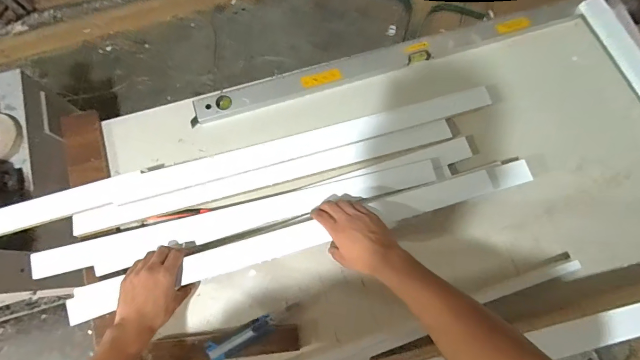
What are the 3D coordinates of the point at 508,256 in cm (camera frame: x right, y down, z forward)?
(35.9, 14.7, 66.6)

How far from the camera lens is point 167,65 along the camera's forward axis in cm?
163.9

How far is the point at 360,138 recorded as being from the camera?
0.672 meters

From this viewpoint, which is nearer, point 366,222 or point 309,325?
point 366,222

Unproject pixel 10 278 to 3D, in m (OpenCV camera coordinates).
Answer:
(-0.667, 0.212, 0.714)

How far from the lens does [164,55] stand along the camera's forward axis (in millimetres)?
1655

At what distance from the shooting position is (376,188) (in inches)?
26.43

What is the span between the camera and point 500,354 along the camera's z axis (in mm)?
339

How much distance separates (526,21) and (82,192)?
954mm

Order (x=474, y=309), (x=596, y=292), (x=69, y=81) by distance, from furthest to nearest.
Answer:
(x=69, y=81) → (x=596, y=292) → (x=474, y=309)

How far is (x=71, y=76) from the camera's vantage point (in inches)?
63.44

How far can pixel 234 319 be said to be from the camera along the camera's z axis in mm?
626

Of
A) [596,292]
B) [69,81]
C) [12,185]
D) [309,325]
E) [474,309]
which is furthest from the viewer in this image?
[69,81]

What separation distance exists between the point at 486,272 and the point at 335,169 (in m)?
0.347

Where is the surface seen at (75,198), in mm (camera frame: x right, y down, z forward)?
(-436, 34, 597)

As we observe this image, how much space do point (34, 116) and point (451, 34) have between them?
1.136 meters

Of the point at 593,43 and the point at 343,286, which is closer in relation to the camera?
the point at 343,286

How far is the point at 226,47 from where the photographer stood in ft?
5.472

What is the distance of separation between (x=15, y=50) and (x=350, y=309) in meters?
1.925

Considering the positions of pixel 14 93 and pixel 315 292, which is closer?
pixel 315 292

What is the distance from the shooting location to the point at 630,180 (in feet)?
2.396

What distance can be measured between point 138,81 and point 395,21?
49.48 inches

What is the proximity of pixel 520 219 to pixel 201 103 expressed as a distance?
0.687 m
